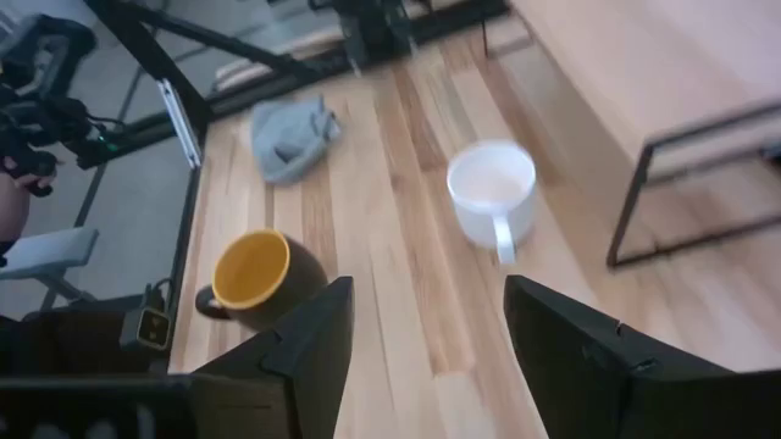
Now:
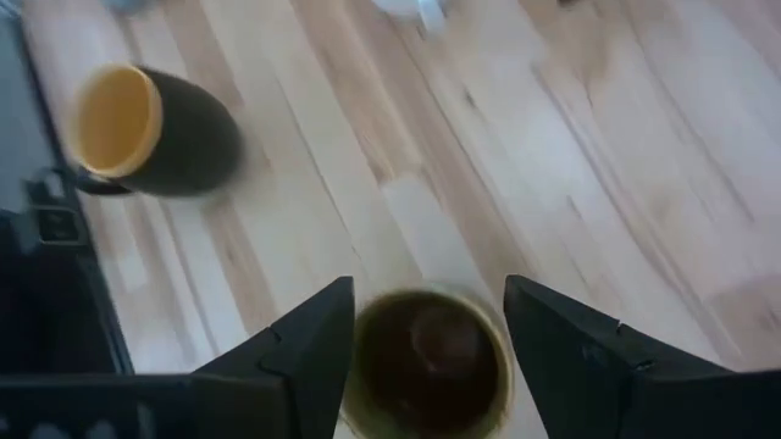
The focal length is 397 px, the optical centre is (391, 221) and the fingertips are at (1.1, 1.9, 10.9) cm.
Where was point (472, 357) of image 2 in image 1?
out of view
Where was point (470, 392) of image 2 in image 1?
out of view
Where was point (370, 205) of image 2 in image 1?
[420, 389]
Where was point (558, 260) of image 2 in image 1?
out of view
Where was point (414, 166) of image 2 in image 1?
[467, 365]
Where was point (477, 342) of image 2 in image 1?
out of view
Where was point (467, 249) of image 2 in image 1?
out of view
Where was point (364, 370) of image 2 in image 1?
out of view
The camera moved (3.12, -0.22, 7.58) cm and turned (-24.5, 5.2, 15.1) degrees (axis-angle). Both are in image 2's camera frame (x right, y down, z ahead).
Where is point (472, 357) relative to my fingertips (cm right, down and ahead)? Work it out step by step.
Same point in image 1: out of view, so can't triangulate
Depth ~ 31.5 cm
Right of the camera = (x - centre x) * depth / focal length = (472 - 391) * 31.5 / 397 = 6.4 cm
Down from the camera = (y - centre y) * depth / focal length = (357 - 221) * 31.5 / 397 = 10.8 cm
From the fingertips = (right, down, depth) - fingertips = (6.4, 10.8, 31.5) - (1.1, 1.9, 10.9) = (5.3, 8.9, 20.6) cm
Is that point where the fingertips would close? no
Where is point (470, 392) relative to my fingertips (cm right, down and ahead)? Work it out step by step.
Same point in image 1: out of view, so can't triangulate
Depth ~ 31.3 cm
Right of the camera = (x - centre x) * depth / focal length = (470 - 391) * 31.3 / 397 = 6.2 cm
Down from the camera = (y - centre y) * depth / focal length = (392 - 221) * 31.3 / 397 = 13.5 cm
From the fingertips = (right, down, depth) - fingertips = (6.2, 13.5, 31.3) - (1.1, 1.9, 10.9) = (5.1, 11.6, 20.4) cm
Is that point where the fingertips would close? no
